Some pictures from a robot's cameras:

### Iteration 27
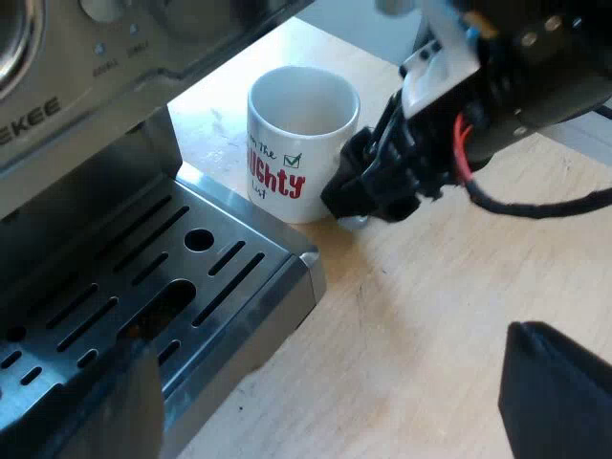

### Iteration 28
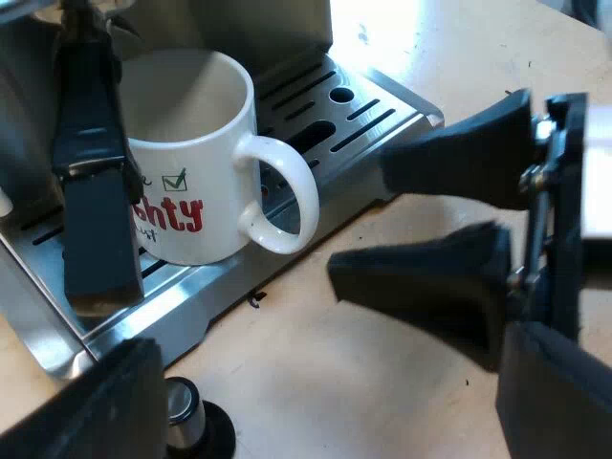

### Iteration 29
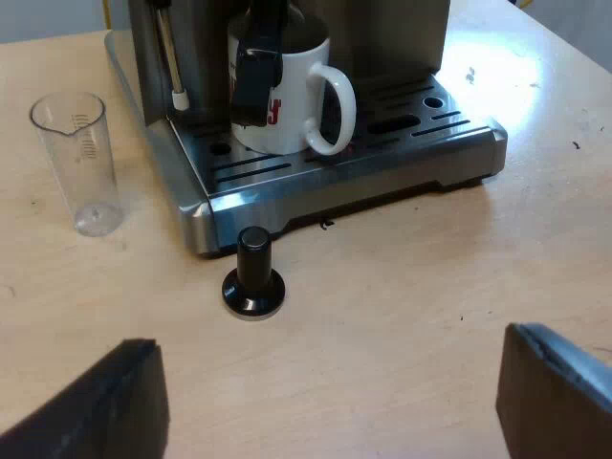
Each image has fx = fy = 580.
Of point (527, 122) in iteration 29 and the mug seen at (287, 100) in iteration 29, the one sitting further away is point (527, 122) in iteration 29.
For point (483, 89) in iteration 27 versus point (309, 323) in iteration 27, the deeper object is point (309, 323) in iteration 27.
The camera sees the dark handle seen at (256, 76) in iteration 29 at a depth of 32.8 cm.
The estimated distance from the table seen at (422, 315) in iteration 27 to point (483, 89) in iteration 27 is 19.0 cm.
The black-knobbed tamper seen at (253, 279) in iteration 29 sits 43.4 cm from the camera.
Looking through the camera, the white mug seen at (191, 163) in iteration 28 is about 27.7 cm away.
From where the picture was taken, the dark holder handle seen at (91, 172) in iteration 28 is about 19.1 cm away.
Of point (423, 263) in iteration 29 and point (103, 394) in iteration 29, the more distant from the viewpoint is point (423, 263) in iteration 29.
